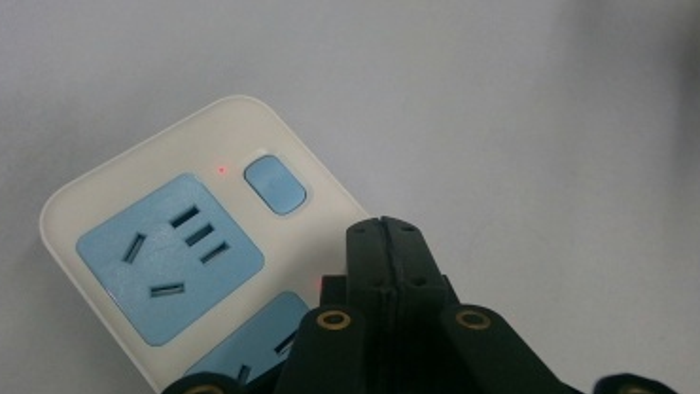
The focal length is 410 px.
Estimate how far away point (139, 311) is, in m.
0.099
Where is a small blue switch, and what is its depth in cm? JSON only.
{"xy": [271, 179], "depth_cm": 11.8}
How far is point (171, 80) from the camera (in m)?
0.156
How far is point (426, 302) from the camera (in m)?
0.078
